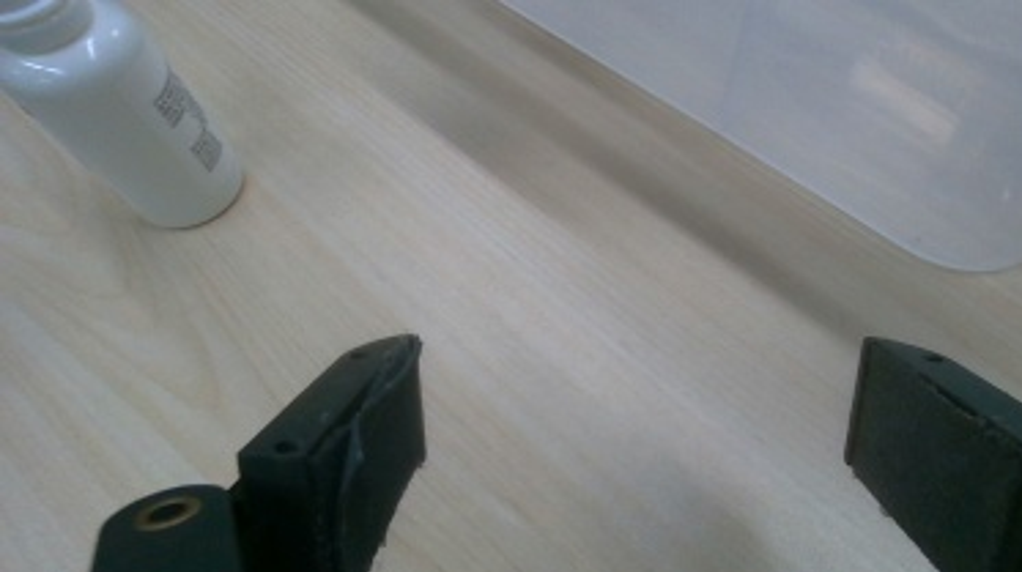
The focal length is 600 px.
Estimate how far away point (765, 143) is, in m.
0.18
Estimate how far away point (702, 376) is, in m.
0.15
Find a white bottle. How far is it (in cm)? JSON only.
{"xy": [86, 75], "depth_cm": 12.5}
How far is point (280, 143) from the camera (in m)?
0.18
